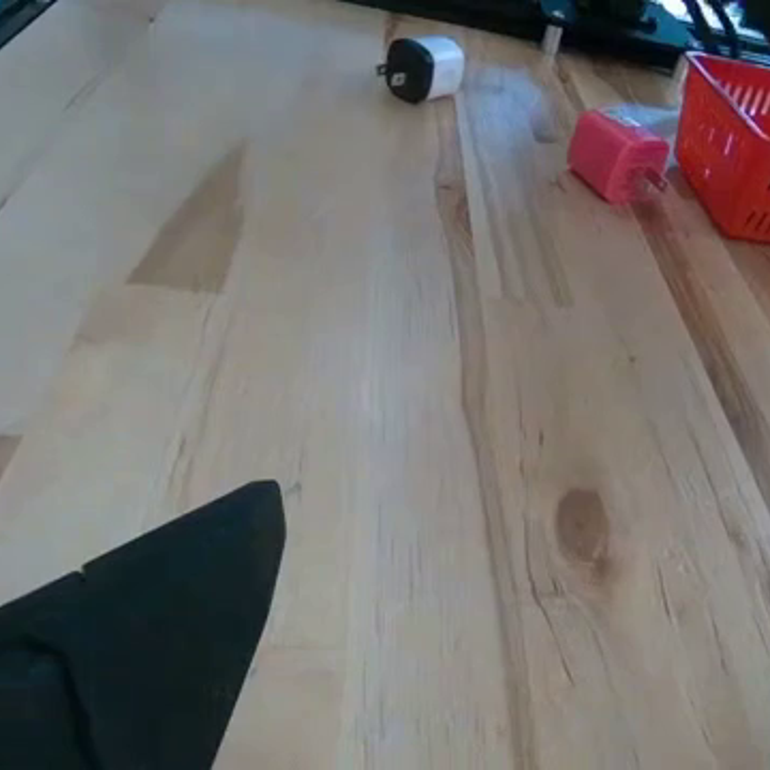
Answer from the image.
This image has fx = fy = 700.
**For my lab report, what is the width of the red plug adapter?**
0.052m

